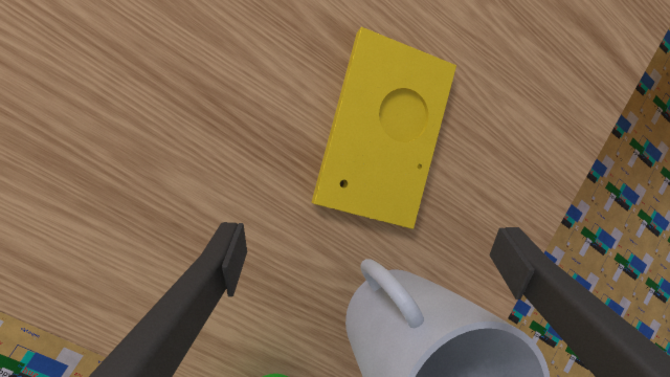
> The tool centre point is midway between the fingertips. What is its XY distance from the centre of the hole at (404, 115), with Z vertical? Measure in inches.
4 inches
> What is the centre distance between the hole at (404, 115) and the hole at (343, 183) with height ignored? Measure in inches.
3 inches
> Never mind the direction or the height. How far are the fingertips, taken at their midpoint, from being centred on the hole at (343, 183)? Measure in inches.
1 inch
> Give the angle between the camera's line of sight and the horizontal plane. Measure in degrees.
76 degrees
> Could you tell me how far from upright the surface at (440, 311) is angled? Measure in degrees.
1 degree
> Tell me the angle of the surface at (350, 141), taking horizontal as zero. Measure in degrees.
0 degrees
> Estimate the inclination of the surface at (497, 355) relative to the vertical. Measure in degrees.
2 degrees
